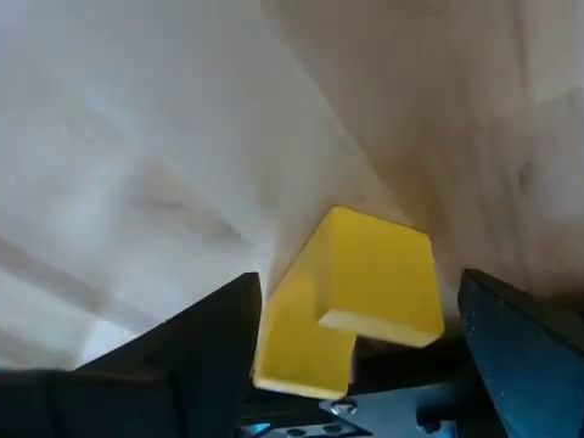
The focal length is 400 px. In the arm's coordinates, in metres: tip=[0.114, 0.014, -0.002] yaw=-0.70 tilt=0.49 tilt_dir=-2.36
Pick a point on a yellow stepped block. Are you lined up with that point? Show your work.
Yellow stepped block: pixel (348, 298)
Spot straight below the gripper: (358, 246)
Gap right in the image ≈ -0.004 m
Gap up in the image ≈ 0.017 m (measured parallel to the ground, though from here the point appears below the landing spot)
Image right, in the arm's axes = (cos(yaw), sin(yaw)) = (cos(-0.70), sin(-0.70)) = (0.765, -0.644)
Image up, in the arm's axes = (-sin(yaw), cos(yaw)) = (0.644, 0.765)
Move = gap right * image right + gap up * image up = -0.004 * (0.765, -0.644) + 0.017 * (0.644, 0.765) = (0.008, 0.016) m
Target = tip + move = (0.114, 0.014) + (0.008, 0.016) = (0.122, 0.030) m
Distance to move = sqrt(0.008^2 + 0.016^2) = 0.018 m
Lined up (within 0.02 m)? 0.018 < 0.02, so yes
